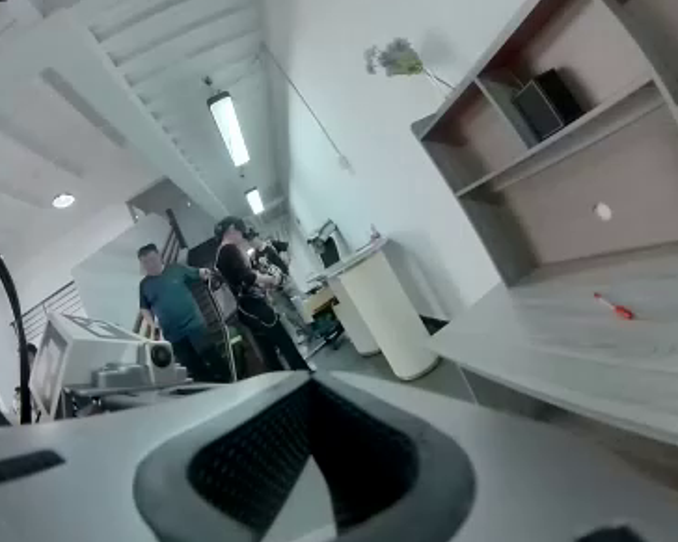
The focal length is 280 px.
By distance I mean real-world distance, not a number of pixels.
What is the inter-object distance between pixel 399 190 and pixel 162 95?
2.115 m

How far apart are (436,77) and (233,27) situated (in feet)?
5.987

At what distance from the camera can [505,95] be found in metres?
0.500

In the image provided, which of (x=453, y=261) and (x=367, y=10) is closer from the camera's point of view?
(x=367, y=10)

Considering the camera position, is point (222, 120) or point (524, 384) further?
point (222, 120)

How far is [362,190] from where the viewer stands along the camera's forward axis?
5.594ft

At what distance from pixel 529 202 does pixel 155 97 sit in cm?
263.6

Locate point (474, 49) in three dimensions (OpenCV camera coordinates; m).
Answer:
(0.353, -0.544, 0.559)

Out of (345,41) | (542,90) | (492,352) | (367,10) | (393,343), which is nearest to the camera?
(542,90)

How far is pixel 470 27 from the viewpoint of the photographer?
0.523m

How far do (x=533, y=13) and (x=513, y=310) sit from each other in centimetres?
63.6

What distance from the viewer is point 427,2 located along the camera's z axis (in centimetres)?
56.8

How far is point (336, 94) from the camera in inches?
52.28

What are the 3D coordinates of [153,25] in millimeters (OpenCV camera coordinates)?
(-1195, -1595, 1221)

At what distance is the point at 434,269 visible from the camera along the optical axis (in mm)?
1414

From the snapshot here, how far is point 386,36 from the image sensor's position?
2.577 feet

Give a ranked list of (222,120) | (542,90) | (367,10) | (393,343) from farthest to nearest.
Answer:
1. (222,120)
2. (393,343)
3. (367,10)
4. (542,90)

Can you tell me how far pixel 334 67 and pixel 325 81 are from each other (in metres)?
0.168

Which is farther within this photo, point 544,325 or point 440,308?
point 440,308

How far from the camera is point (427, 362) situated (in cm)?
150.5

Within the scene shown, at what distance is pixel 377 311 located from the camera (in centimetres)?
156.9

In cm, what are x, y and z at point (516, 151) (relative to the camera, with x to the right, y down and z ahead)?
(45.6, -29.0, 62.4)

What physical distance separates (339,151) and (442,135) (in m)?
1.036
